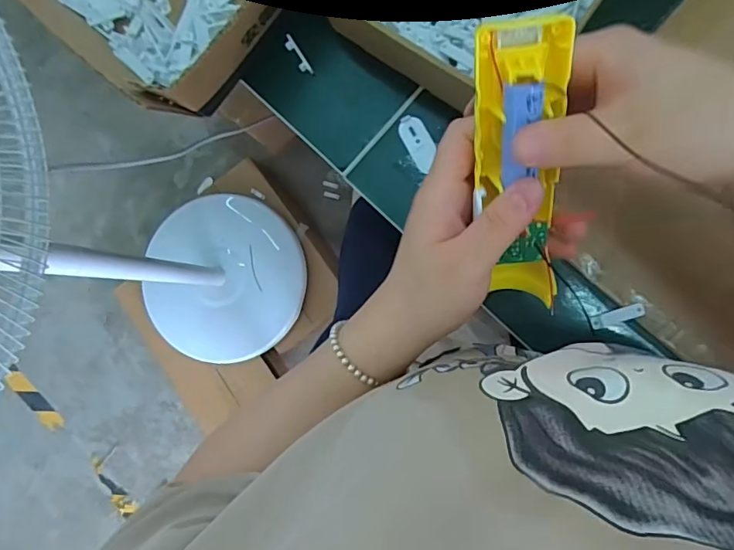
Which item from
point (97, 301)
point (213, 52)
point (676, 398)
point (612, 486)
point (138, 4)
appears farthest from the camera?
point (97, 301)

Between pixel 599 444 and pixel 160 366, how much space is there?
114.2 centimetres

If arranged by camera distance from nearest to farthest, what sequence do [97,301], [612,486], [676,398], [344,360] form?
[612,486] → [676,398] → [344,360] → [97,301]

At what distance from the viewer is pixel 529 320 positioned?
38.9 centimetres

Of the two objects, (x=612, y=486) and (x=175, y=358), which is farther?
(x=175, y=358)

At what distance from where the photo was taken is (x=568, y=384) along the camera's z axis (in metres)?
0.219

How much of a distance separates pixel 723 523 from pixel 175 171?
3.896 ft

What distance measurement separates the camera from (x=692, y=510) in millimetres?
167

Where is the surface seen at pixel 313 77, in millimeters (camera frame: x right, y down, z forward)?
(-44, -162, 410)

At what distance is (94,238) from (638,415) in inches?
50.72

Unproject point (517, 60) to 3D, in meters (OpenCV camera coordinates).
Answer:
(0.068, -0.097, 0.227)

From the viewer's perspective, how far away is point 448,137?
10.37 inches

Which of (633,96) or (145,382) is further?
(145,382)

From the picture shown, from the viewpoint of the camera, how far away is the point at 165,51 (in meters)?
0.393

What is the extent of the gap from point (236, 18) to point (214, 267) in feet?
2.544

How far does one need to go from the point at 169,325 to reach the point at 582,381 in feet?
3.311

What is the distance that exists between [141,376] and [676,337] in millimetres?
1164

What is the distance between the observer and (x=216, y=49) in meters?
0.355

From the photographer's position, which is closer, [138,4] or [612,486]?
[612,486]

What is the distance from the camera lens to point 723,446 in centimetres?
18.9

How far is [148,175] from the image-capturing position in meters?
1.130

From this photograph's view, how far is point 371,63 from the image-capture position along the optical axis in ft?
1.323

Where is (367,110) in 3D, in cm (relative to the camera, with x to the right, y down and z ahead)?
(0.0, -13.5, 40.7)
